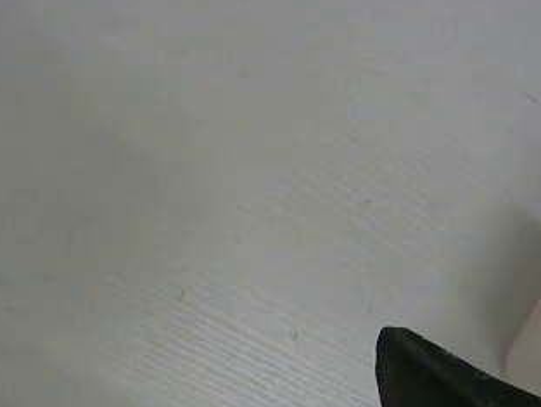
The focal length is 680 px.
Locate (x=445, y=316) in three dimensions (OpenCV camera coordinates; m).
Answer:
(0.075, 0.049, 0.297)

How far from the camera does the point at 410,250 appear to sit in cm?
29.9

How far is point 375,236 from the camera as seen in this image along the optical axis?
0.295 m

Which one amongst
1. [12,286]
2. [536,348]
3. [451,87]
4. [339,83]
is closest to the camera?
[12,286]

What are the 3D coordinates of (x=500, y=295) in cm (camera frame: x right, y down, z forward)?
(10.3, 4.2, 31.2)

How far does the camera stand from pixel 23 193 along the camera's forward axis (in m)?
0.242

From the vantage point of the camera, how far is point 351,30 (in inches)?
12.63

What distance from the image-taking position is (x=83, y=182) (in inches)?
9.91

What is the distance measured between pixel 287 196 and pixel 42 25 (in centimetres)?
11.8

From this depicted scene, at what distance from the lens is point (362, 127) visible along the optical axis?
30.8 centimetres

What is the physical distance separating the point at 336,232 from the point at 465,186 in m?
0.073

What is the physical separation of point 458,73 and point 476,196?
0.061 m

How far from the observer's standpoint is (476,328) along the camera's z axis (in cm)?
30.1

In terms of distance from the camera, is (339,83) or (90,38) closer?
(90,38)

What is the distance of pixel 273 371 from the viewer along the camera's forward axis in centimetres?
25.9

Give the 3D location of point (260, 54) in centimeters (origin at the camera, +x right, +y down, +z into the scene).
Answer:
(-0.5, -6.3, 29.8)

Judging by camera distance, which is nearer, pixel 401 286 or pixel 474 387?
pixel 474 387

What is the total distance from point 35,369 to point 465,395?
0.169 meters

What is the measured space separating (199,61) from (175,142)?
3.9 centimetres

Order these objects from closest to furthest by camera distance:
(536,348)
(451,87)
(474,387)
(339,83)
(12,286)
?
(474,387) < (12,286) < (536,348) < (339,83) < (451,87)

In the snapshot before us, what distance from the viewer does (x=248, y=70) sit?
0.294 meters

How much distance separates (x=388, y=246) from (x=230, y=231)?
0.072 m
